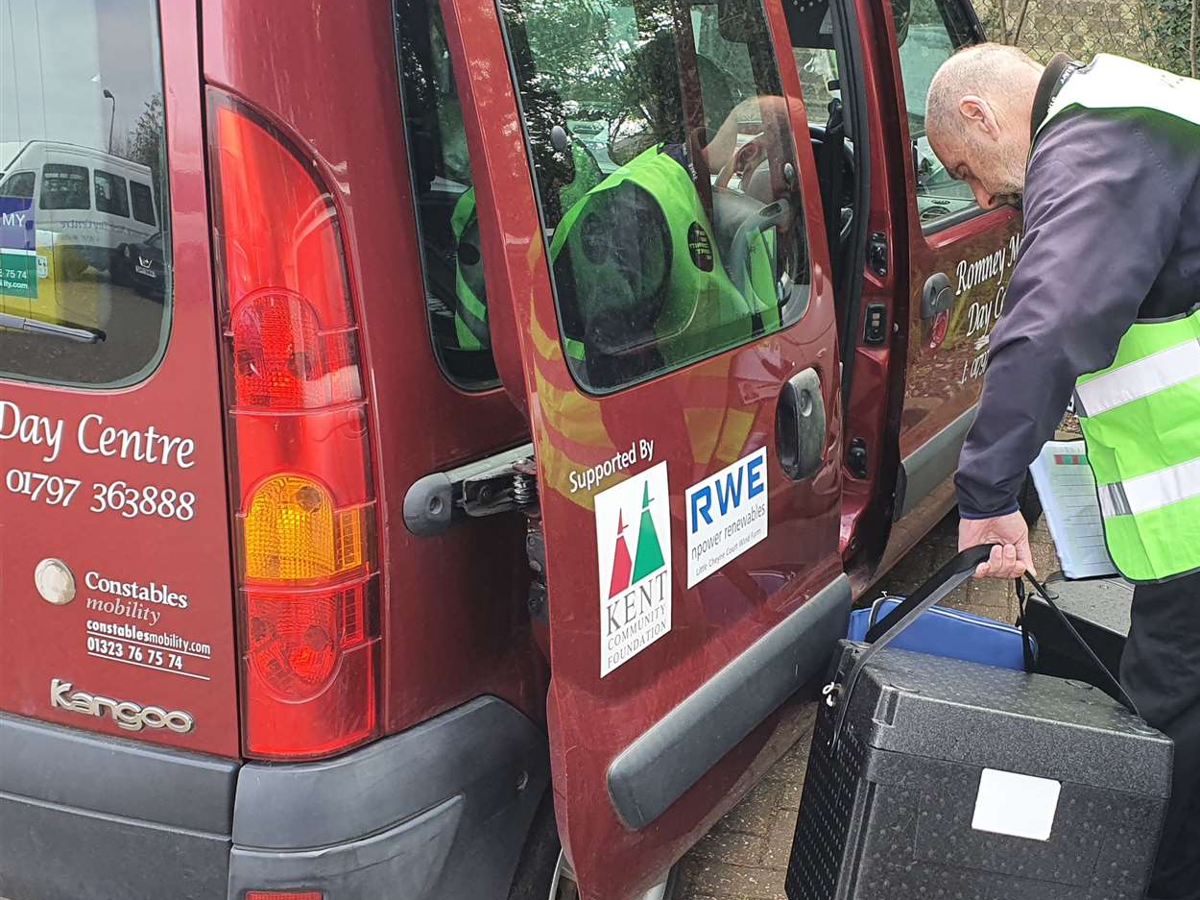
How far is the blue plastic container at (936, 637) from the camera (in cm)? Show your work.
Edge pixels: (851, 615), (1027, 647)
True span ≈ 34.4 cm
Span in pixels = √((1027 − 851)² + (647 − 615)²) = 179 px
Focal length ≈ 1170 px
Depth = focal length × true span ÷ span in pixels = 1170 × 34.4 ÷ 179 = 224.8 cm
